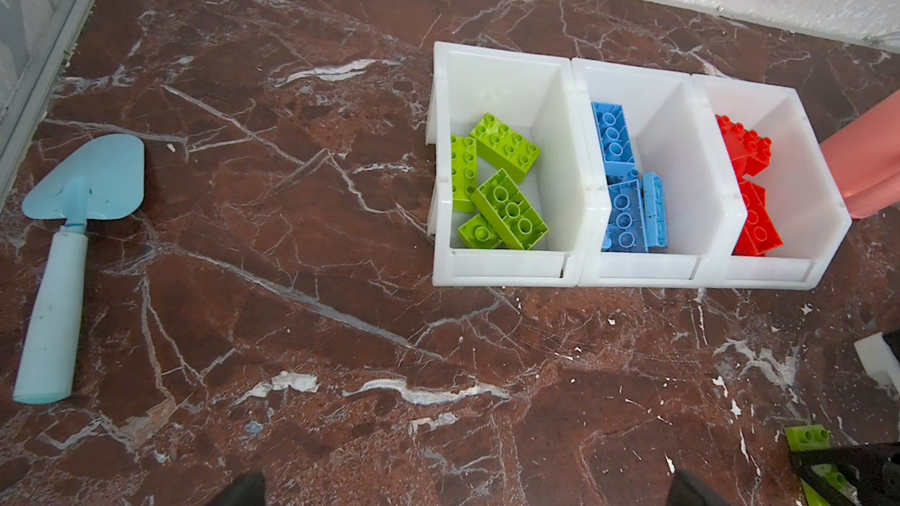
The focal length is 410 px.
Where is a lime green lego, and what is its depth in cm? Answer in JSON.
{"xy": [510, 151], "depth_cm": 38.0}
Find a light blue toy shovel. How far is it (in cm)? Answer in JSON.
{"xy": [92, 187], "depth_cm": 29.1}
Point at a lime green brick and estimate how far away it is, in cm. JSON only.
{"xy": [807, 438], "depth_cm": 35.7}
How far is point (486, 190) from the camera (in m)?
0.35
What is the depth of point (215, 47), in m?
0.39
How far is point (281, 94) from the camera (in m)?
0.38
